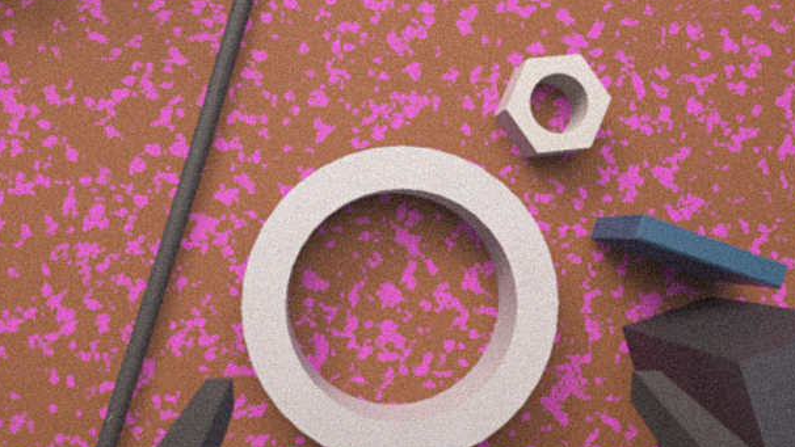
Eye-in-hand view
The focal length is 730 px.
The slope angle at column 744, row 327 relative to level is 90°.
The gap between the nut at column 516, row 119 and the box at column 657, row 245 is 2.5 centimeters.
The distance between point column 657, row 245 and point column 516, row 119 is 6.2 centimeters.
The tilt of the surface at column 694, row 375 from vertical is 0°.
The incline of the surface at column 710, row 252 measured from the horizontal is 0°.
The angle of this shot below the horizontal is 84°.
